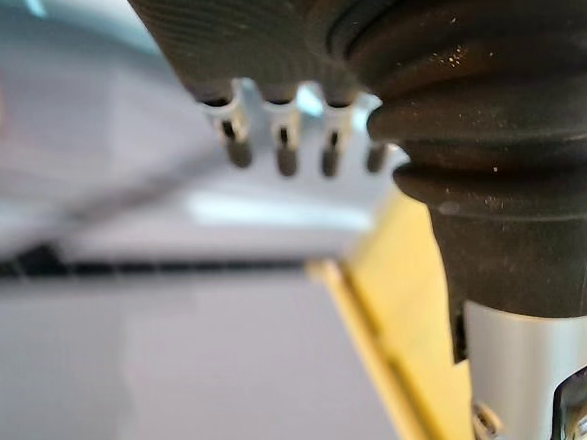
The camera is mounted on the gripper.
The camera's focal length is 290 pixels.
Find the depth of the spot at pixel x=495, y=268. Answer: The camera is 69 millimetres from the spot at pixel x=495, y=268.
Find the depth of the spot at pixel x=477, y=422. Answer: The camera is 93 millimetres from the spot at pixel x=477, y=422.
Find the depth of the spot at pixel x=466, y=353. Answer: The camera is 88 millimetres from the spot at pixel x=466, y=353.
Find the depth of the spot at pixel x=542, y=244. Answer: The camera is 61 millimetres from the spot at pixel x=542, y=244.
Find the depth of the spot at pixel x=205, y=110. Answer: The camera is 124 millimetres from the spot at pixel x=205, y=110.
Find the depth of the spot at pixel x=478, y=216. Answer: The camera is 62 millimetres from the spot at pixel x=478, y=216.
